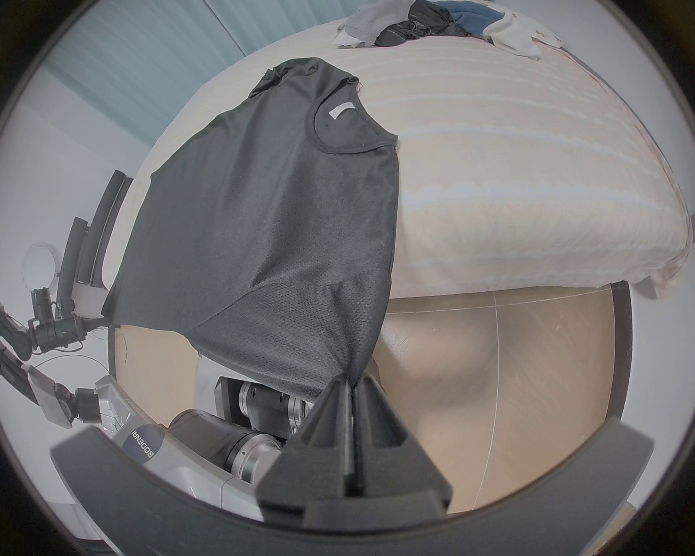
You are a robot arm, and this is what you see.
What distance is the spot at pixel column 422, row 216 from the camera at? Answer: Its depth is about 146 millimetres.
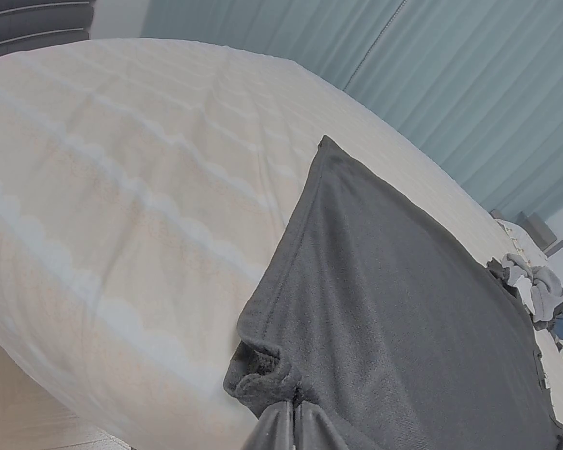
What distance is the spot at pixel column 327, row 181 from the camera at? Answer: Its depth is about 306 millimetres.
